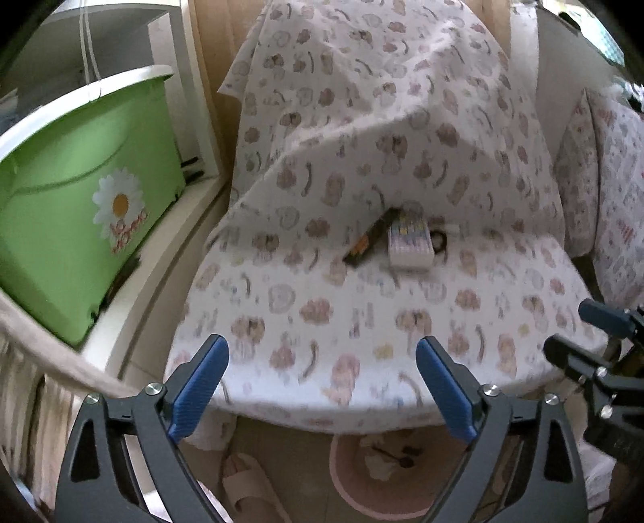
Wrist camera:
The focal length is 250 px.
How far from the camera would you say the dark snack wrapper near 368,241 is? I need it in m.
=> 0.293 meters
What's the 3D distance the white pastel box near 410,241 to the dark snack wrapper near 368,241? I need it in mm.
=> 50 millimeters
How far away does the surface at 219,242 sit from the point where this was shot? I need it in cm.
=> 32.8 centimeters
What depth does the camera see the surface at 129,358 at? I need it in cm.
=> 23.7 centimeters
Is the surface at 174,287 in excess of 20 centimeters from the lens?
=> yes
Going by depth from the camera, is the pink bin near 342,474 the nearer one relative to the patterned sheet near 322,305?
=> no
